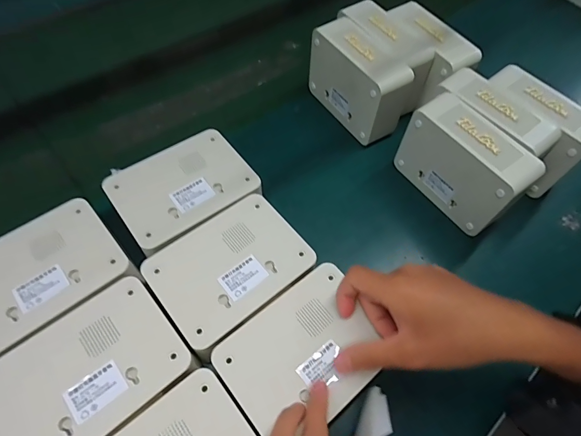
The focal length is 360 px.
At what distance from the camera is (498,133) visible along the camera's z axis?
0.376m

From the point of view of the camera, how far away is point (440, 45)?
45.2cm

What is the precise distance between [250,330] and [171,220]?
135mm

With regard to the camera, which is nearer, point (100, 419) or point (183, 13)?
point (100, 419)

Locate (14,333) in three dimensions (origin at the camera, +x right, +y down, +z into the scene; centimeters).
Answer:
(-22.6, 9.5, 30.7)

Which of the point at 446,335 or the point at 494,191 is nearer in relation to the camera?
the point at 446,335

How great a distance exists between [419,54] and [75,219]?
1.390ft

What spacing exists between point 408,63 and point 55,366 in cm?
46.7

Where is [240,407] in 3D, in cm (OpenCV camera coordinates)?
(-3.9, 14.8, 28.7)

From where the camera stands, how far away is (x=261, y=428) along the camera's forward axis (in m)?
0.279

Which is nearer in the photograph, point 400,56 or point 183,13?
point 400,56

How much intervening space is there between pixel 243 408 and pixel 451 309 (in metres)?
0.176

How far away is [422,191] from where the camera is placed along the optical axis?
1.501 ft

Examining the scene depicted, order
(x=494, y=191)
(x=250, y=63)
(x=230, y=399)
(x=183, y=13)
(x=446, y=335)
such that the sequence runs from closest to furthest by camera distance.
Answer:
(x=446, y=335), (x=230, y=399), (x=494, y=191), (x=250, y=63), (x=183, y=13)

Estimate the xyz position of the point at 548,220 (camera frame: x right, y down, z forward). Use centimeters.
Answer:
(32.5, 0.3, 44.7)

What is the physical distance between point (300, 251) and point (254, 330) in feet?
0.282

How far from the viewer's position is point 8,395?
283mm

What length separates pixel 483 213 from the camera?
0.395 metres

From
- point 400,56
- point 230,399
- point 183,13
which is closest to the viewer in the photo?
point 230,399

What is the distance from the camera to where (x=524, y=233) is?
0.432 m

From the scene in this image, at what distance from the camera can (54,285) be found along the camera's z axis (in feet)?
1.071

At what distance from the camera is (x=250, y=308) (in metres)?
0.329

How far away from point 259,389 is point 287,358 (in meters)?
0.032
